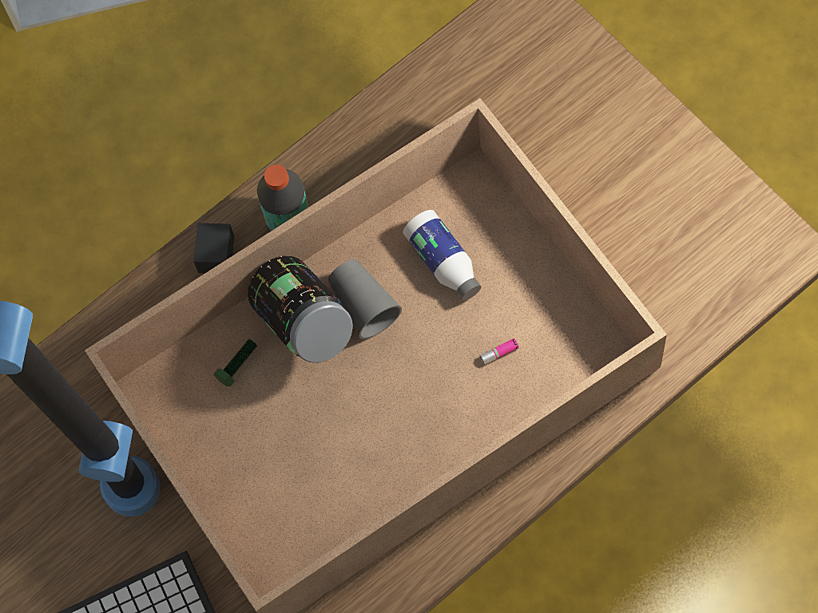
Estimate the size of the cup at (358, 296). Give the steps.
Physical size ≈ 10.3 cm
Edge pixels: (334, 270), (386, 328)
Size in pixels = √((386 - 334)² + (328 - 270)²) = 78 px
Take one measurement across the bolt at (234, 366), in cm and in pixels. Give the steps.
Physical size ≈ 6.8 cm
Edge pixels: (220, 381), (256, 345)
Size in pixels = √((256 - 220)² + (381 - 345)²) = 51 px
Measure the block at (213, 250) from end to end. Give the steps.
Physical size ≈ 6.1 cm
Edge pixels: (213, 267), (214, 223)
Size in pixels = √((214 - 213)² + (267 - 223)²) = 44 px
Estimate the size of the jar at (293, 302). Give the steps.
Physical size ≈ 15.3 cm
Edge pixels: (260, 267), (339, 351)
Size in pixels = √((339 - 260)² + (351 - 267)²) = 115 px
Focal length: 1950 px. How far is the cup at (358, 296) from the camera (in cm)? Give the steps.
Depth = focal length · physical size / size in pixels = 1950 · 10.3 / 78 = 257.5 cm
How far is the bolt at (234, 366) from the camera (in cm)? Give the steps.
Depth = focal length · physical size / size in pixels = 1950 · 6.8 / 51 = 260.0 cm
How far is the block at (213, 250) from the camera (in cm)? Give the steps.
Depth = focal length · physical size / size in pixels = 1950 · 6.1 / 44 = 270.3 cm
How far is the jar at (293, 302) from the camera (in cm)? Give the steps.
Depth = focal length · physical size / size in pixels = 1950 · 15.3 / 115 = 259.4 cm
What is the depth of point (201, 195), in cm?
363.7
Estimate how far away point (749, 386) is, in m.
3.441
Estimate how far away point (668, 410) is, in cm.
343.4
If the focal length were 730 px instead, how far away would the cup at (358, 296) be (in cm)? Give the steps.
Depth = focal length · physical size / size in pixels = 730 · 10.3 / 78 = 96.4 cm
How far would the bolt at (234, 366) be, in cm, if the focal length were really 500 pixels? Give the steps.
Depth = focal length · physical size / size in pixels = 500 · 6.8 / 51 = 66.7 cm
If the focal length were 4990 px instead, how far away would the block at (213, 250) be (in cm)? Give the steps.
Depth = focal length · physical size / size in pixels = 4990 · 6.1 / 44 = 691.8 cm
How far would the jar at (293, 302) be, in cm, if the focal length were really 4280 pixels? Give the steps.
Depth = focal length · physical size / size in pixels = 4280 · 15.3 / 115 = 569.4 cm
